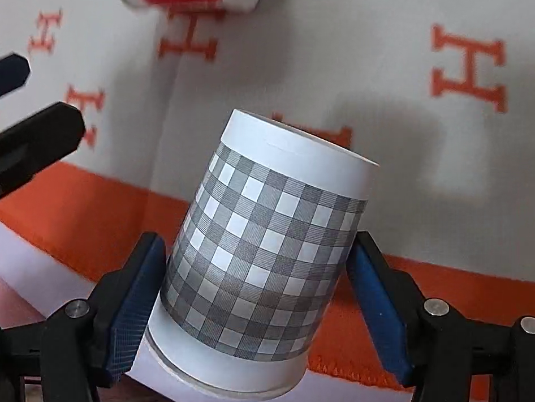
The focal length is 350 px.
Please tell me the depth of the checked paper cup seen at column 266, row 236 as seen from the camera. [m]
0.096 meters.
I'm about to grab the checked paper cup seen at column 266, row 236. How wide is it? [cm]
5.4 centimeters.
